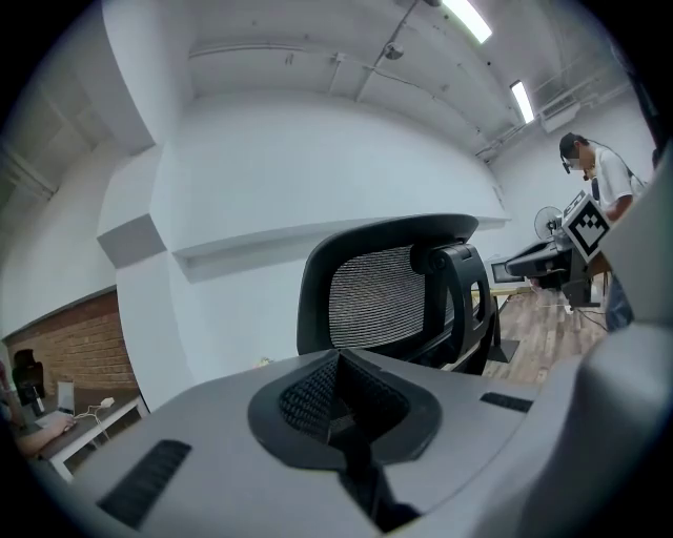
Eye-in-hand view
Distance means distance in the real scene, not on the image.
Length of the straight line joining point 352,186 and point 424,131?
About 196.0 centimetres.
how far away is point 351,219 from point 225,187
About 79.5 centimetres.
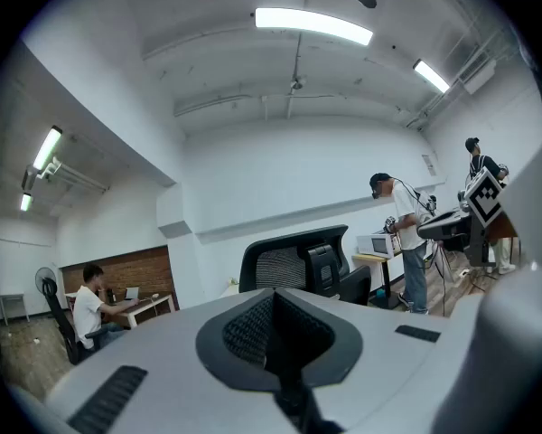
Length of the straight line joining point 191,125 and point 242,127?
About 84.1 centimetres.
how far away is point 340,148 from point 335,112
About 86.1 centimetres.
